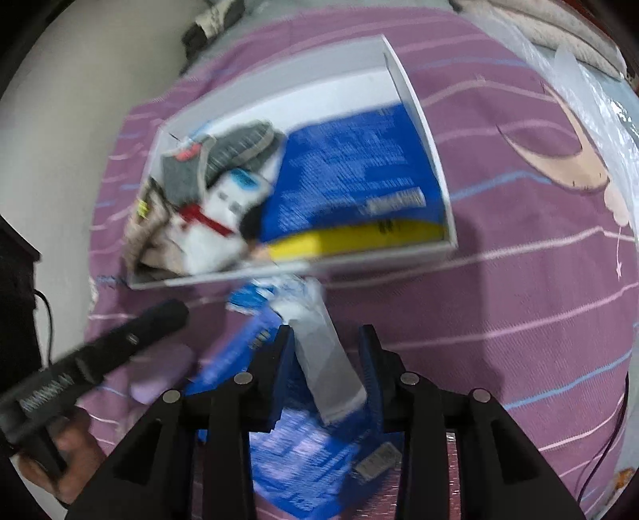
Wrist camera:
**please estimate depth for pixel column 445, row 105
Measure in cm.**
13.7

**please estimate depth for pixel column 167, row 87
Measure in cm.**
43.1

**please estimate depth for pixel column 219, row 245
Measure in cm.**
14.2

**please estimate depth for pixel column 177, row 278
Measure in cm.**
16.6

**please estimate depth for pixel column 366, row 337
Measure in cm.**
10.6

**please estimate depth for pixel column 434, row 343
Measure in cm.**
11.9

